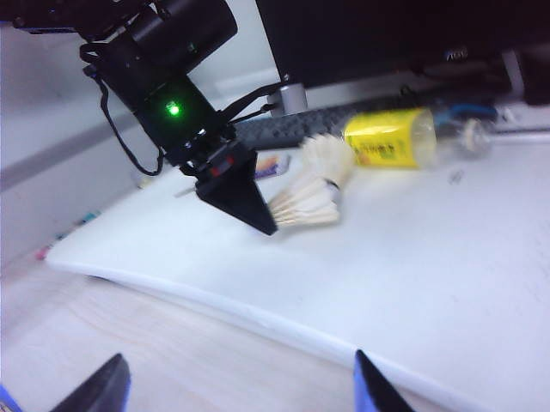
Along the tool's pointing axis, how far past the tip is the yellow label at pixel <379, 136>?
[A] 34.6 centimeters
[B] 58.2 centimeters
[C] 97.9 centimeters
=> A
Give the horizontal offset in the image from the fingertips to the yellow label at pixel <379, 136>.
[A] left 11.1 centimeters
[B] right 11.1 centimeters
=> B
